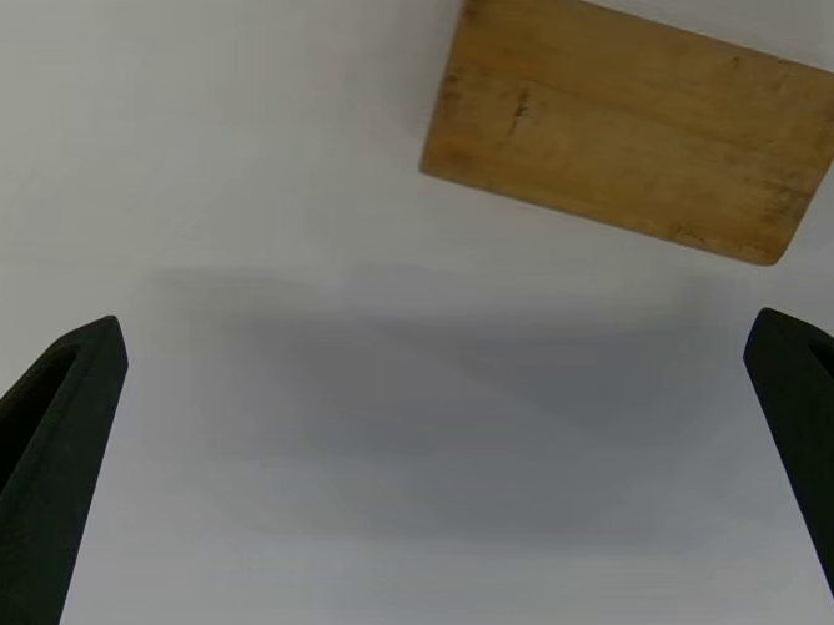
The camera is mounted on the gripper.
Tell me how wide the rectangular building block at pixel (639, 119) is. [metres]
Answer: The true width of the rectangular building block at pixel (639, 119) is 0.033 m.
Let me know the length of the rectangular building block at pixel (639, 119). [metres]
Answer: Taking its longest dimension, the rectangular building block at pixel (639, 119) measures about 0.066 m.
What's the distance from my viewpoint to the rectangular building block at pixel (639, 119), in metres?
Answer: Seen from the camera, the rectangular building block at pixel (639, 119) lies at a depth of 0.134 m.
